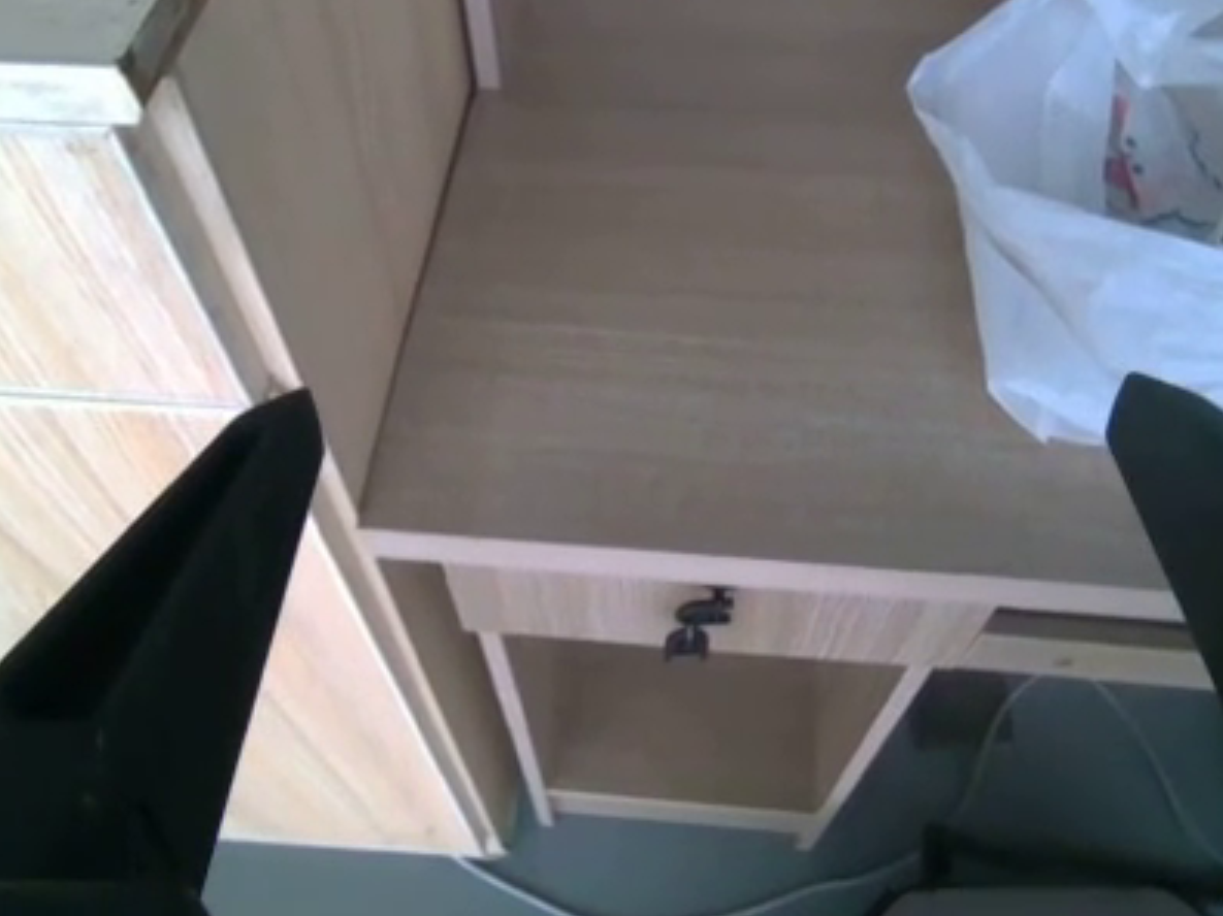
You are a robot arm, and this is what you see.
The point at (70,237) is 0.190 m above the table.
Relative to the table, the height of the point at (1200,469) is 0.318 m.
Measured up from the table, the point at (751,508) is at 0.000 m.
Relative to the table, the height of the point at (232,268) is 0.163 m.
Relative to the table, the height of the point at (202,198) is 0.193 m.
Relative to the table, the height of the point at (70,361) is 0.127 m.
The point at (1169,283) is 0.091 m above the table.
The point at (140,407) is 0.103 m above the table.
